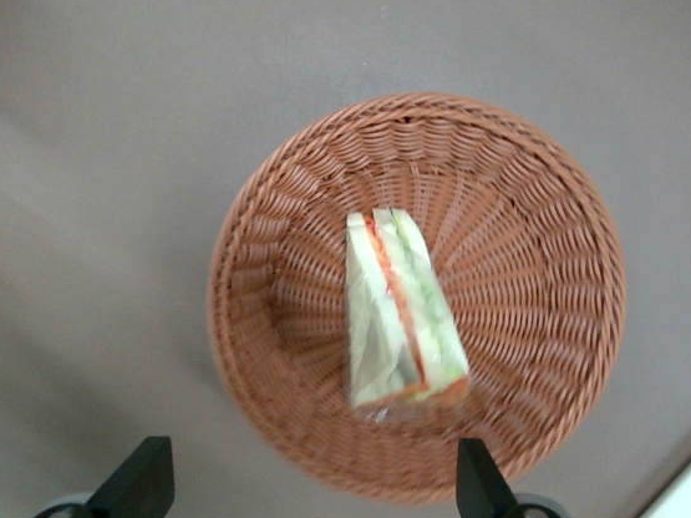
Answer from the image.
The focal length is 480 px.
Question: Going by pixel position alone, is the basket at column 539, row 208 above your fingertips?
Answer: Yes.

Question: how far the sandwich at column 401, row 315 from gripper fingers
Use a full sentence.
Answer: From the fingertips, the distance to the sandwich at column 401, row 315 comes to 5.4 inches.

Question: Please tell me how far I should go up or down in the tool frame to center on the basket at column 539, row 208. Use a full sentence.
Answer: The up/down move of the end effector in its own frame that lines it up with the basket at column 539, row 208 is 3.1 inches up.

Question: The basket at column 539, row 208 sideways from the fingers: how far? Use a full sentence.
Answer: With respect to the gripper tips, the lateral displacement of the basket at column 539, row 208 is 5.9 inches right.

